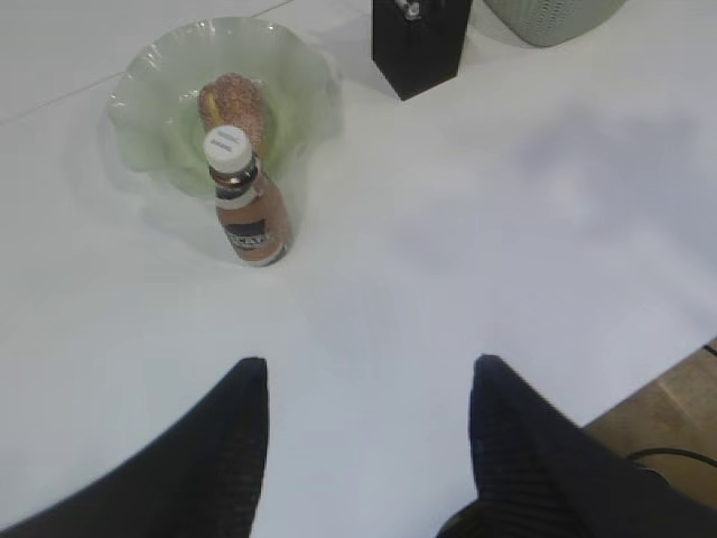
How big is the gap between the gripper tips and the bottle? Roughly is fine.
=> about 343 mm
